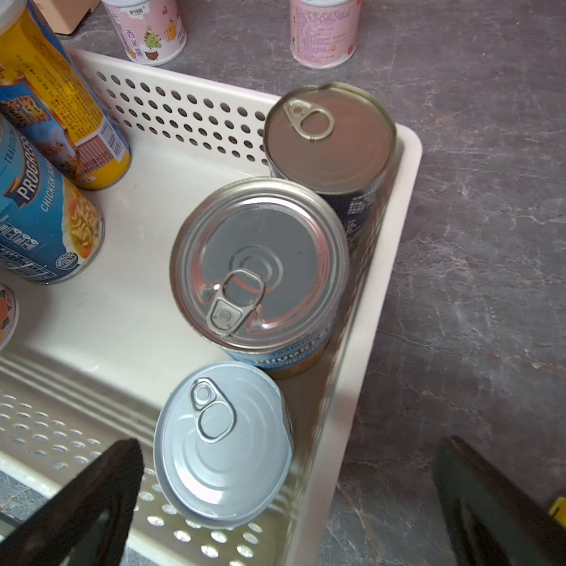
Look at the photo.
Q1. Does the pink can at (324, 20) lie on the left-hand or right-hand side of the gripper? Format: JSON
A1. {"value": "right"}

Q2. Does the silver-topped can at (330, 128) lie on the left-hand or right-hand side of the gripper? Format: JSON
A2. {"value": "right"}

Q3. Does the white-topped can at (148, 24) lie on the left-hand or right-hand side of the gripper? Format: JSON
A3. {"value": "left"}

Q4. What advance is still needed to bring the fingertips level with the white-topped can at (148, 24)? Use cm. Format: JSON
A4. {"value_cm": 35.1}

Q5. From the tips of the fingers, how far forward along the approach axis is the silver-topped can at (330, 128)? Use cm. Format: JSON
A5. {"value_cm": 13.3}

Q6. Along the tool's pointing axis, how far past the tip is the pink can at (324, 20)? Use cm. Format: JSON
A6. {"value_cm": 32.0}

